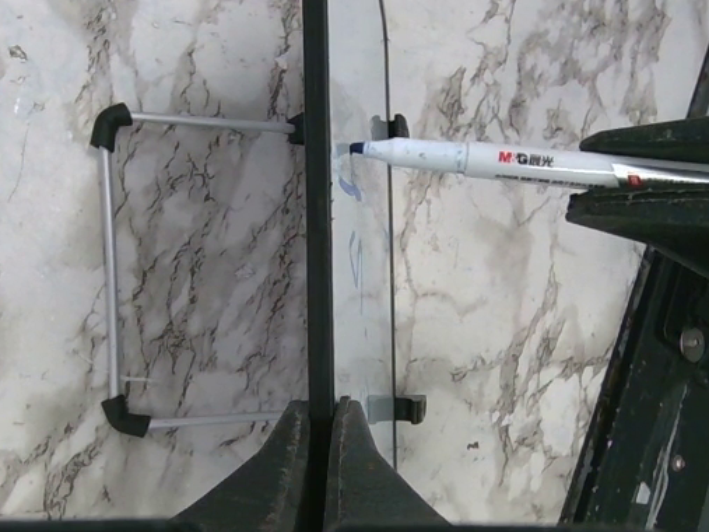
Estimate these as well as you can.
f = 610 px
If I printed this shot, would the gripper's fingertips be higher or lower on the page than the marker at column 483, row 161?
Lower
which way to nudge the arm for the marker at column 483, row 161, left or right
Right
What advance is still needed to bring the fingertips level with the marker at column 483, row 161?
Approximately 6 cm
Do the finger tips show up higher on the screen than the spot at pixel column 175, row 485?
Yes
